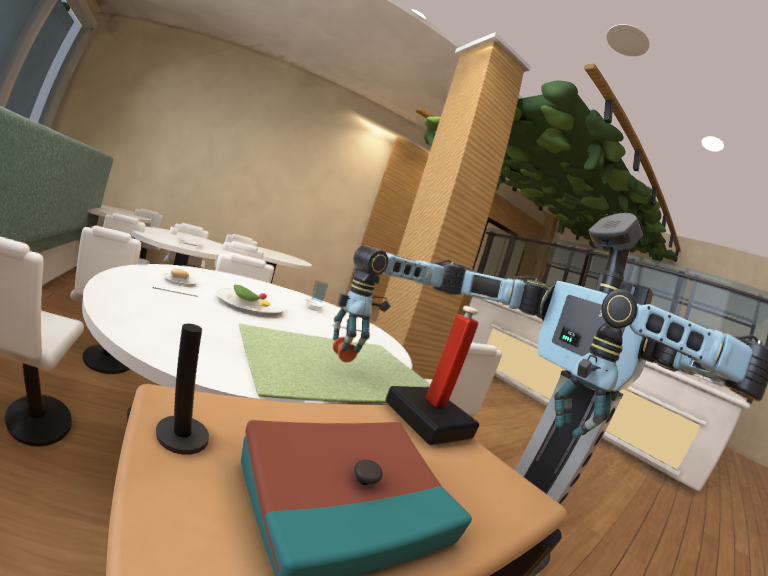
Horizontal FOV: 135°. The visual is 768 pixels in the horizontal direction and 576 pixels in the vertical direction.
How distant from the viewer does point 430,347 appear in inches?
98.38

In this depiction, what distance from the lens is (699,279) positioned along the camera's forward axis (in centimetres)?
195.5

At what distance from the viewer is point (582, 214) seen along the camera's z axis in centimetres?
450.3

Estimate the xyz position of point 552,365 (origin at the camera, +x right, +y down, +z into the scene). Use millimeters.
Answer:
(1865, 858, 3199)

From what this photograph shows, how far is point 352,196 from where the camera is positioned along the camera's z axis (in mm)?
4514

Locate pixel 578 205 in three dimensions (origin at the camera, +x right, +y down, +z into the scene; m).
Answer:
(2.708, -1.148, 3.871)

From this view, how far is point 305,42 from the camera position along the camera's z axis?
9.707ft

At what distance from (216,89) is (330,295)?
3.316m

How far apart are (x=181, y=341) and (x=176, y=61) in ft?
14.890

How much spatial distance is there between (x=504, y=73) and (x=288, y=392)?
2857 millimetres

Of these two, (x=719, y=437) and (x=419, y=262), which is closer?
(x=419, y=262)

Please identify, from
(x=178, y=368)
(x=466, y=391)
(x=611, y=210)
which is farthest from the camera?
(x=611, y=210)

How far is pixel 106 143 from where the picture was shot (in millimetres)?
2672

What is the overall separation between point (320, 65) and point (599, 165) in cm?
349.8

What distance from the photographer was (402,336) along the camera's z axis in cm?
237.5

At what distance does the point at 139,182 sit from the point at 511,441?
15.733ft

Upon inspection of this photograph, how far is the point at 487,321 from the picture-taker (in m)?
4.138

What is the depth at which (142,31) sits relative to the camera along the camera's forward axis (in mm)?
2400

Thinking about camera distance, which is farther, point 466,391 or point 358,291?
point 466,391

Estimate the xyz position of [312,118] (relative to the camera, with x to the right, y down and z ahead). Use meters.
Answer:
(-0.969, -2.297, 3.927)

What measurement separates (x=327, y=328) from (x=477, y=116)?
6.500ft

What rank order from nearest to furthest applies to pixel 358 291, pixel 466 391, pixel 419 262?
pixel 358 291 → pixel 419 262 → pixel 466 391

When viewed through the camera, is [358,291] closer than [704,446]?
Yes
